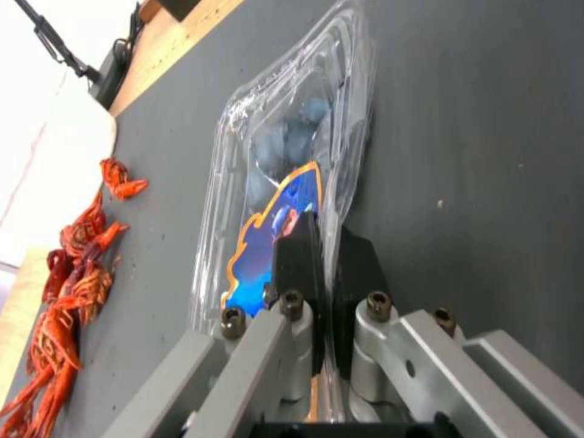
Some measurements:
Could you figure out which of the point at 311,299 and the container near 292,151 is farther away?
container near 292,151
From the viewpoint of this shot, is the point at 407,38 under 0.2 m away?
Yes.
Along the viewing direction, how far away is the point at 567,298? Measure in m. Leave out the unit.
0.089
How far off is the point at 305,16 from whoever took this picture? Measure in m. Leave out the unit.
0.235
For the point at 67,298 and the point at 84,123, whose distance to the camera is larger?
point at 84,123
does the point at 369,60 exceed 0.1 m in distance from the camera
Yes.
